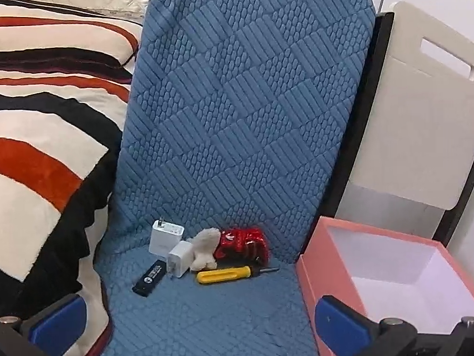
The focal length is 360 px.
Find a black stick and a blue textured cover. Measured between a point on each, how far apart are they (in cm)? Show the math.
Black stick: pixel (149, 279), depth ≈ 54.0 cm
Blue textured cover: pixel (239, 108), depth ≈ 54.3 cm
Gap across the image ≈ 30.3 cm
Depth gap = 54.3 − 54.0 = 0.3 cm
Distance = √(gap across the image² + depth gap²) = √(30.3² + 0.3²) = 30.3 cm
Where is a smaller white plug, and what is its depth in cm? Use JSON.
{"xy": [181, 258], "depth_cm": 55.5}
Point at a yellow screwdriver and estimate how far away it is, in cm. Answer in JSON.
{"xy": [225, 273], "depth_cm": 57.7}
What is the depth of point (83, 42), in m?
0.857
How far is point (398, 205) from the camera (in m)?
1.028
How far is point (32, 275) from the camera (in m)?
0.320
